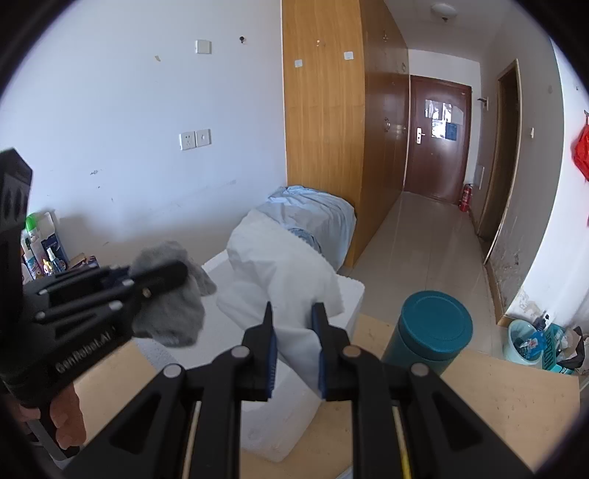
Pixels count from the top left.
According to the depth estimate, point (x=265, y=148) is 1.38 m from the camera.
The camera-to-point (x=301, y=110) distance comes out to 1.34 m.
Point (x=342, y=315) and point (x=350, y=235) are 1.35 m apart.
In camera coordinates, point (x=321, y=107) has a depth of 1.26 m.
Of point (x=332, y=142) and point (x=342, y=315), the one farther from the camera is point (x=332, y=142).
